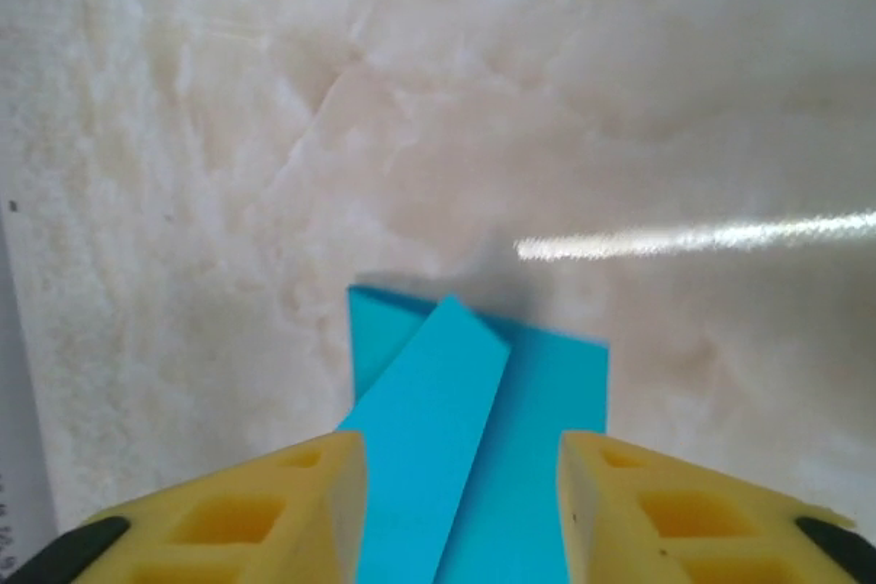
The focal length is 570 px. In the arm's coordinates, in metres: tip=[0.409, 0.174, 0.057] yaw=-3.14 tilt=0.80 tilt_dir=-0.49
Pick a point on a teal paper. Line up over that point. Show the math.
Teal paper: pixel (451, 348)
Spot straight below the gripper: (611, 377)
Offset right in the image ≈ -0.042 m
Offset up in the image ≈ 0.001 m
Image right, in the arm's axes = (cos(yaw), sin(yaw)) = (cos(-3.14), sin(-3.14)) = (-1.000, -0.002)
Image up, in the arm's axes = (-sin(yaw), cos(yaw)) = (0.002, -1.000)
Move = offset right × image right + offset up × image up = -0.042 × (-1.000, -0.002) + 0.001 × (0.002, -1.000) = (0.042, -0.001) m
Goal = tip + move = (0.409, 0.174) + (0.042, -0.001) = (0.451, 0.173) m
Length of the move = √(0.042² + (-0.001)²) = 0.042 m
Already lined up (within 0.02 m)? 0.042 ≥ 0.02, so no
